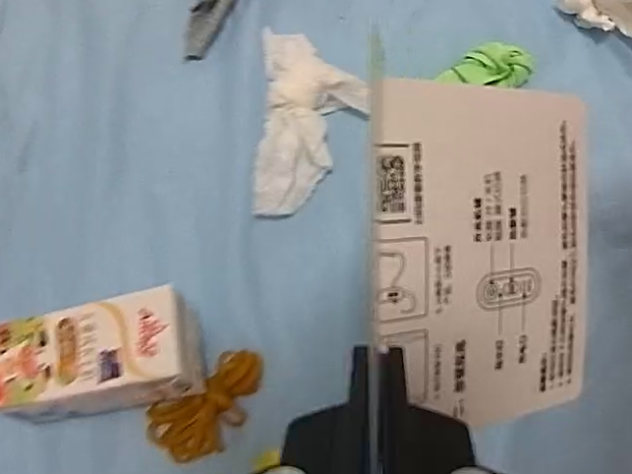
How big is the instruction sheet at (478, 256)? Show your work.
True size: about 8.6 cm
Edge pixels: (478, 426), (479, 85)
Size in pixels = sqrt((479 - 478)^2 + (426 - 85)^2) = 341 px
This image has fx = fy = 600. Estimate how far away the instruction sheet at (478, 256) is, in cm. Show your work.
Distance = focal length * true size / size in pixels = 600 * 8.6 / 341 = 15.1 cm
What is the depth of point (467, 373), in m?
0.144
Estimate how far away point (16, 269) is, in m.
0.319
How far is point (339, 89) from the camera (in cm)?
35.1
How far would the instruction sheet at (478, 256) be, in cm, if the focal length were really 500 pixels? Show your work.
Distance = focal length * true size / size in pixels = 500 * 8.6 / 341 = 12.6 cm
